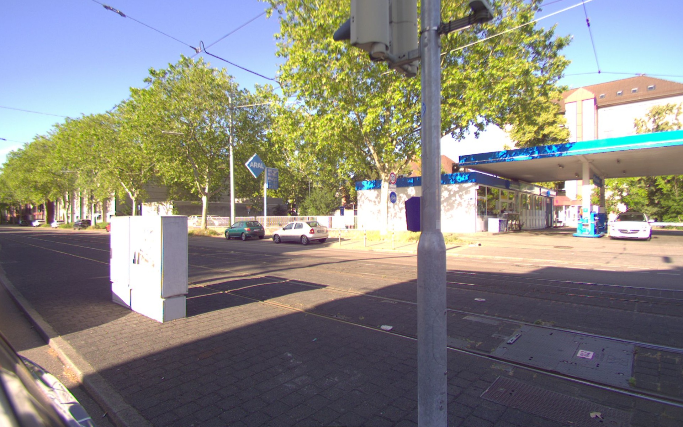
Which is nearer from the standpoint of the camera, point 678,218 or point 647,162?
point 647,162

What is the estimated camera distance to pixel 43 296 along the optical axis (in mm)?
6493

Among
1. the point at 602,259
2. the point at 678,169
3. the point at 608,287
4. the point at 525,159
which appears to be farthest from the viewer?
the point at 678,169

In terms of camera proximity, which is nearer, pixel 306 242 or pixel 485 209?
pixel 306 242

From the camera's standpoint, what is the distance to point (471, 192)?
22852 mm

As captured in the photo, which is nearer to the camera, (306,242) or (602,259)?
(602,259)

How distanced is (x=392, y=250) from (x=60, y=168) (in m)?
56.9

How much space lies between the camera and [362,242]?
21.3 metres

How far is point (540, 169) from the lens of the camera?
25.5 metres

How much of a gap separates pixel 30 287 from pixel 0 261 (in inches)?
300

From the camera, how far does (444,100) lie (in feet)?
6.26

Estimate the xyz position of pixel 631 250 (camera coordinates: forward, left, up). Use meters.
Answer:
(14.47, -12.04, -1.51)

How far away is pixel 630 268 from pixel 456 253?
6.21 metres

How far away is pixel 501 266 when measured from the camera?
1038 cm

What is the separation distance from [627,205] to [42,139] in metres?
90.3

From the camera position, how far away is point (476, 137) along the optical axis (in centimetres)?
2053

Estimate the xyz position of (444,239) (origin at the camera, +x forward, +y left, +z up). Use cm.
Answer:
(1908, -584, -143)

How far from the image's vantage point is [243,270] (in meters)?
9.35

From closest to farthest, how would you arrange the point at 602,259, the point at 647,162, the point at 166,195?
the point at 602,259 → the point at 647,162 → the point at 166,195

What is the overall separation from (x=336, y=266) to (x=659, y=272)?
28.6 feet

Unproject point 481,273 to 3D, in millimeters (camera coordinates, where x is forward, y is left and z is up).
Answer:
(8551, -3488, -1435)

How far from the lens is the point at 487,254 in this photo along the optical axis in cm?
1462

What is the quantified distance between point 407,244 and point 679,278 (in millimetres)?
11862
